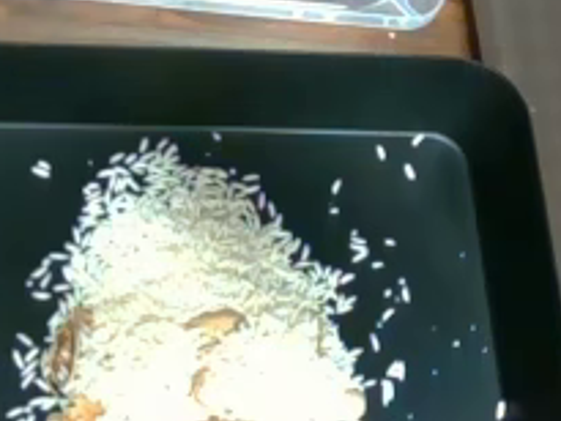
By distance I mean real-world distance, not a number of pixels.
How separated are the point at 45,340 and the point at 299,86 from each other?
0.129 m

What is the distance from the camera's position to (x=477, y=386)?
31.8 centimetres

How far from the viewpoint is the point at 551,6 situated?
394 mm

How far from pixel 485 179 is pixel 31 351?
18.0 cm

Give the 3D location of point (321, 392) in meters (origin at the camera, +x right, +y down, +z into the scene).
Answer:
(0.014, 0.063, 0.306)

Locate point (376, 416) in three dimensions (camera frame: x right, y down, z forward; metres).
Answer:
(0.033, 0.072, 0.308)

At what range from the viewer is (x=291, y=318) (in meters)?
0.315

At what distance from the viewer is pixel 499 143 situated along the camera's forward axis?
1.107 ft

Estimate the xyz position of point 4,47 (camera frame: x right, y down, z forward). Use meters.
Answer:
(-0.094, -0.056, 0.306)

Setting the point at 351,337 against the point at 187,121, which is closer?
the point at 351,337

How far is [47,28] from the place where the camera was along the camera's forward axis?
35.8cm

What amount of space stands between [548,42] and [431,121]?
7.6 cm

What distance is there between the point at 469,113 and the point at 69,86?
150 millimetres

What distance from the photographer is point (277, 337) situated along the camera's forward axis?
1.018ft

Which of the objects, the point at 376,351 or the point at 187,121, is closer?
the point at 376,351

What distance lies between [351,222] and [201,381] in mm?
85

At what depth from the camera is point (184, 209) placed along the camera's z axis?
1.077 feet

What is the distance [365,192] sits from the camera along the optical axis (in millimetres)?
344

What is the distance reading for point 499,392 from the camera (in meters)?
0.318
